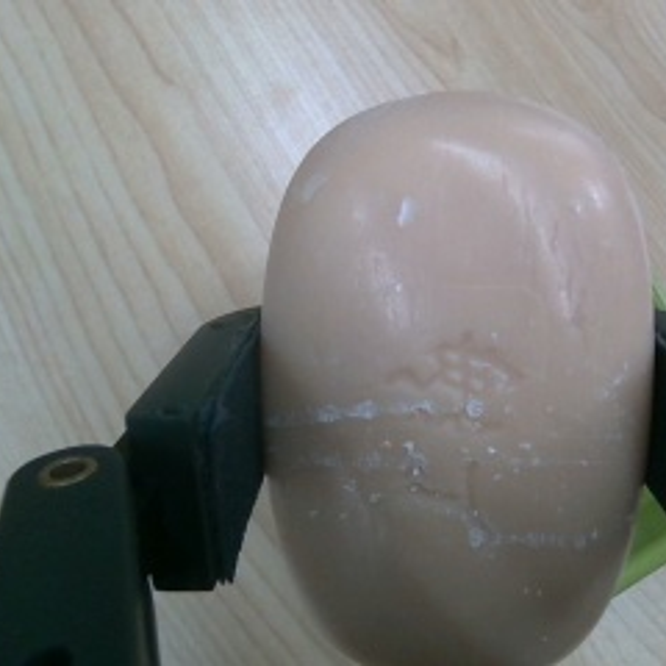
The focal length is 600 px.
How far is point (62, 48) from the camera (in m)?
0.204
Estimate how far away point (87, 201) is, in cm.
19.6
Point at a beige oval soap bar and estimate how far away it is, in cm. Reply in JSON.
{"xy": [459, 334], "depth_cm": 7.9}
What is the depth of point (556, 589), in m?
0.085
